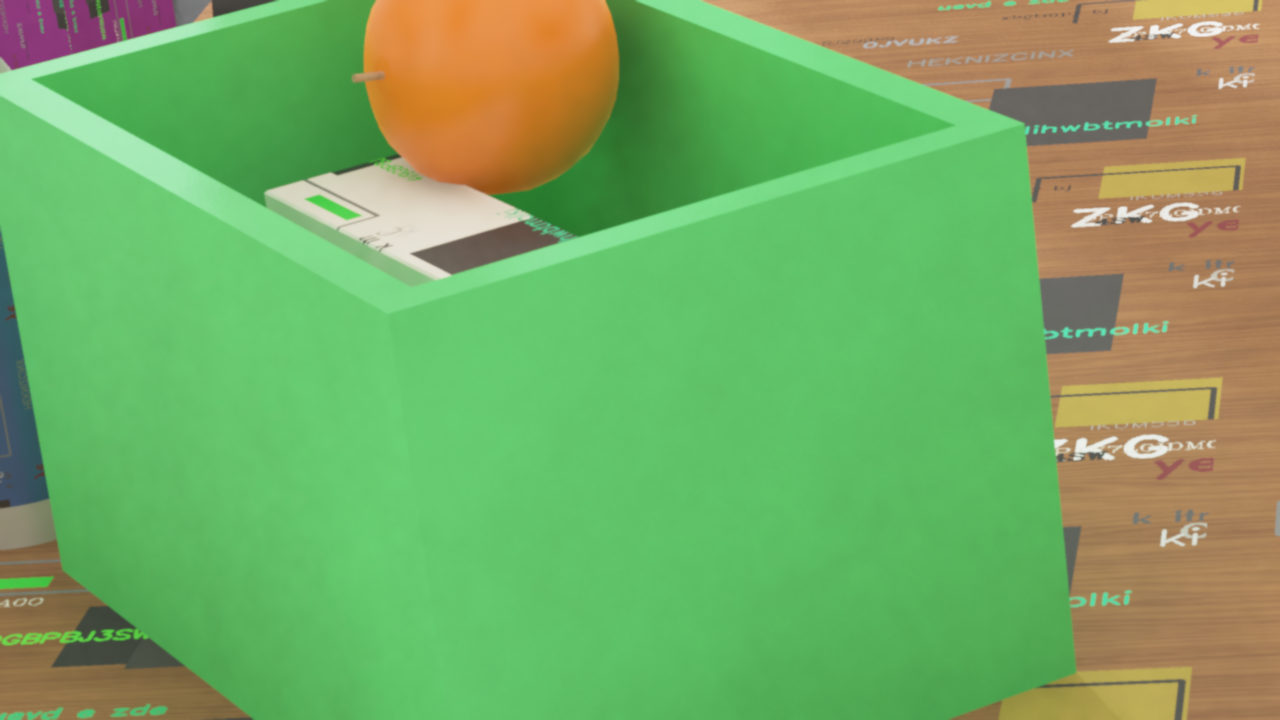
<question>quick check: the spot at pixel (1219, 471) or the spot at pixel (910, 261) closer to cam?
[A] the spot at pixel (1219, 471)
[B] the spot at pixel (910, 261)</question>
<answer>B</answer>
<question>Please identify which of the spot at pixel (684, 398) and the spot at pixel (1043, 240) is nearest the camera.
[A] the spot at pixel (684, 398)
[B] the spot at pixel (1043, 240)</question>
<answer>A</answer>
<question>So how far away from us is the spot at pixel (98, 331) in this picture?
[A] 1.39 m
[B] 0.69 m</question>
<answer>A</answer>
<question>Depth to the spot at pixel (772, 555), please.
[A] 0.83 m
[B] 1.26 m
[C] 1.91 m
[D] 2.90 m</question>
<answer>B</answer>
<question>Q: distance between the spot at pixel (684, 398) and the spot at pixel (98, 331)?
[A] 1.99 m
[B] 0.24 m
[C] 0.49 m
[D] 0.98 m</question>
<answer>B</answer>
<question>Checking: how far is the spot at pixel (693, 182) from my camera right now?
[A] 0.71 m
[B] 1.42 m</question>
<answer>B</answer>
<question>Measure the straight-line distance from the spot at pixel (910, 261) to the spot at pixel (1043, 240).
[A] 0.29 m
[B] 0.93 m
[C] 0.43 m
[D] 0.63 m</question>
<answer>C</answer>
